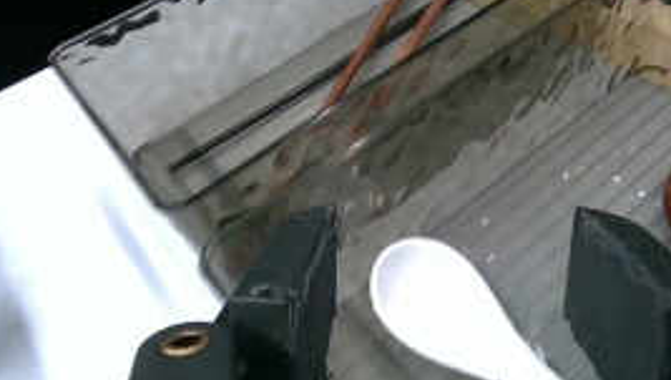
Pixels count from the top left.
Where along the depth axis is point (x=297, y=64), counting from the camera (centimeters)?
Its depth is about 37.0 centimeters.
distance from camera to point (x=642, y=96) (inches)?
About 11.0 inches from the camera.
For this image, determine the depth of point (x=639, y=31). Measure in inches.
About 10.8 inches from the camera.
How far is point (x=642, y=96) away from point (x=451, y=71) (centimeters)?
My estimate is 12.0 centimeters.
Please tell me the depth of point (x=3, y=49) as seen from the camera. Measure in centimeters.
Somewhere near 57.9 centimeters.
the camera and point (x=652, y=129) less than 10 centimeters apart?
no
